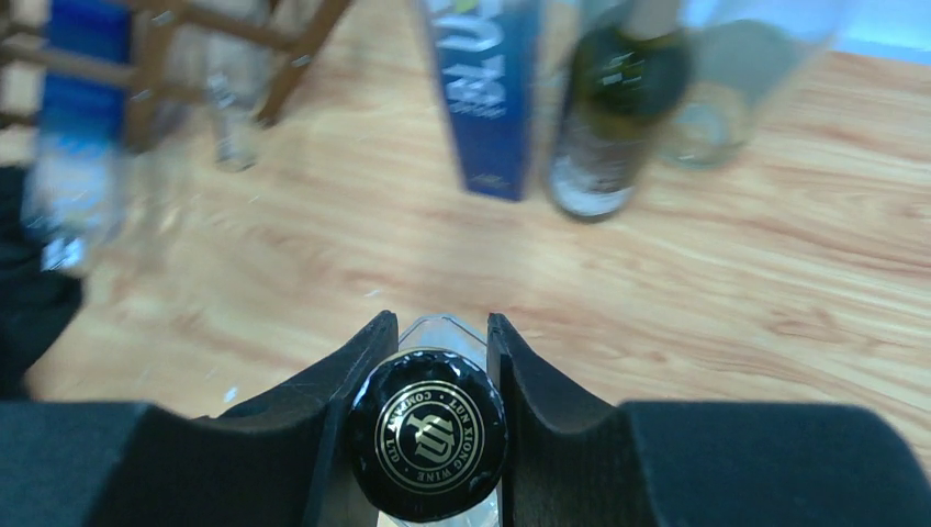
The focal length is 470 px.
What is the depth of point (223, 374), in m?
0.438
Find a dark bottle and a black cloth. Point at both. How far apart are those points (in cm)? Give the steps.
Dark bottle: at (425, 422), depth ≈ 9.0 cm
Black cloth: at (40, 295), depth ≈ 45.3 cm
Gap across the image ≈ 40.2 cm
Depth gap = 45.3 - 9.0 = 36.3 cm
Total distance = √(gap across the image² + depth gap²) = √(40.2² + 36.3²) = 54.2 cm
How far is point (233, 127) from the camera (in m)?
0.421
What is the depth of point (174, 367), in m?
0.446
